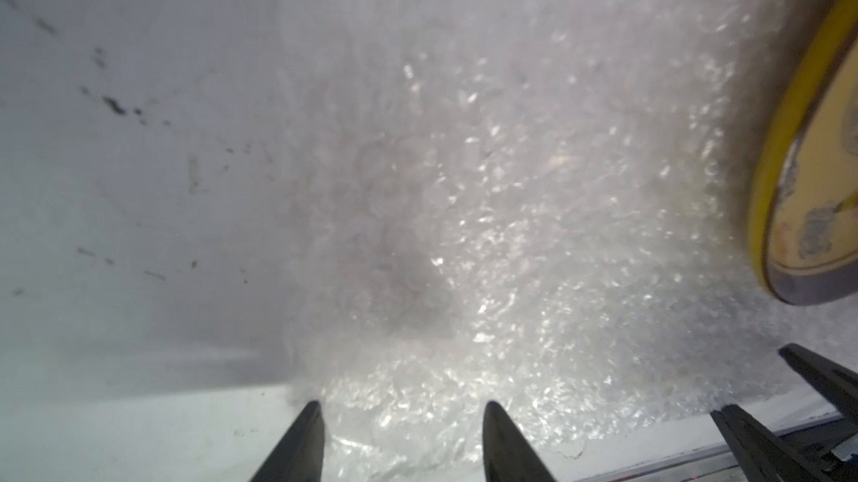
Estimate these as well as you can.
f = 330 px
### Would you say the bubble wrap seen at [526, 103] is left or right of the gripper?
right

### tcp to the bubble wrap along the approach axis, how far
roughly 0.8 inches

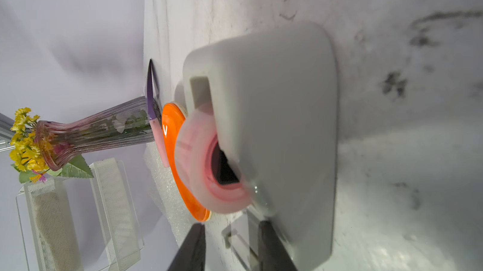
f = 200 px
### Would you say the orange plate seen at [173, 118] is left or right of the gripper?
left

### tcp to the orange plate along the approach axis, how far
roughly 7.3 inches

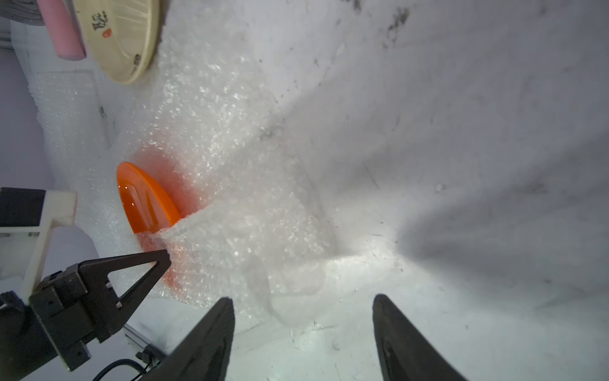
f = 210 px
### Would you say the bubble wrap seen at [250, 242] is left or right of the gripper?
left

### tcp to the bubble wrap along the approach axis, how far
roughly 3.2 inches

